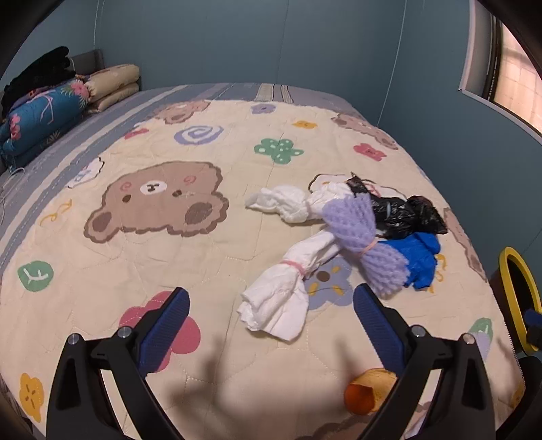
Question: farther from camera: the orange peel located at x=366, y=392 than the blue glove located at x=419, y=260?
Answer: No

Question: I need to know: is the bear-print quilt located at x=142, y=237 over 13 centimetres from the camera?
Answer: Yes

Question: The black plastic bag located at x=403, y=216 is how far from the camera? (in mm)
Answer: Maybe 239 millimetres.

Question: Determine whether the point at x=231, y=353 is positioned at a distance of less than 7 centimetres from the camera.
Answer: No

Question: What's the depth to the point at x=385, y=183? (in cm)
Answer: Roughly 34.8 centimetres.

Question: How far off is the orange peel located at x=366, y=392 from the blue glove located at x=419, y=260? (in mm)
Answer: That's roughly 163 millimetres.

